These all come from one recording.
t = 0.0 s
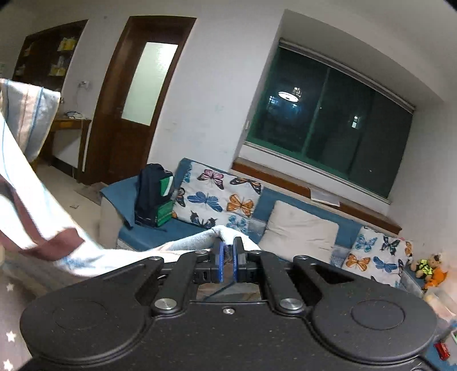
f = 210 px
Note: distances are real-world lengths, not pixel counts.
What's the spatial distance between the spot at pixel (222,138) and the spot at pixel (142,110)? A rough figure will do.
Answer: Roughly 1.1 m.
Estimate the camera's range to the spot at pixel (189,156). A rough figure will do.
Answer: Roughly 1.9 m.
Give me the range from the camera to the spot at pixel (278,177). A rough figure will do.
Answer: Roughly 1.9 m.
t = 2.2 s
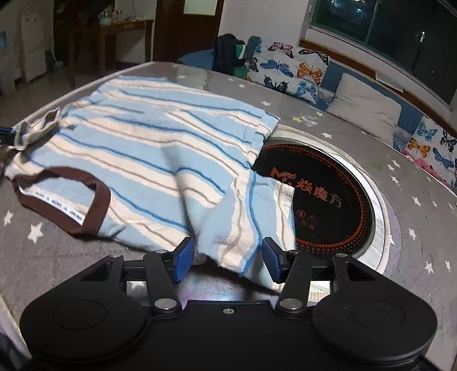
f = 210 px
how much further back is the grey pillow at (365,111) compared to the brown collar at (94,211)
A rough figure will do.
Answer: Roughly 1.1 m.
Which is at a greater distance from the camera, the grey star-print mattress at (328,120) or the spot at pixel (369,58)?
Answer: The spot at pixel (369,58).
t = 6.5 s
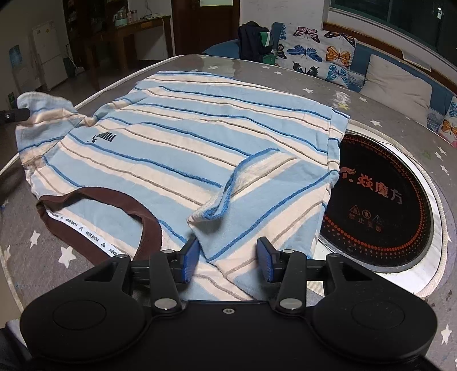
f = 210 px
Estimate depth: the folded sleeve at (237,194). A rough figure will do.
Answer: Roughly 0.2 m.
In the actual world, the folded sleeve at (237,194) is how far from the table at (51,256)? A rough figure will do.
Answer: Roughly 0.2 m.
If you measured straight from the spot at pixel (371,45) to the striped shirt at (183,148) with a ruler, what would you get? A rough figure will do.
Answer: Roughly 2.0 m.
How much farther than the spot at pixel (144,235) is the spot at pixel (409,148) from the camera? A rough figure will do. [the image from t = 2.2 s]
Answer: Roughly 1.1 m.
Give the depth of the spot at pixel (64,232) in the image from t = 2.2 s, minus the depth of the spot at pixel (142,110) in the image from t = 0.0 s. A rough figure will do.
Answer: -1.9 m.
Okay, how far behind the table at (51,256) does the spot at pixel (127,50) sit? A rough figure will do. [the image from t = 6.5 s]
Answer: Roughly 2.2 m.
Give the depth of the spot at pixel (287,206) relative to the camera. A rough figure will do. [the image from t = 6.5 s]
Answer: Roughly 0.2 m.
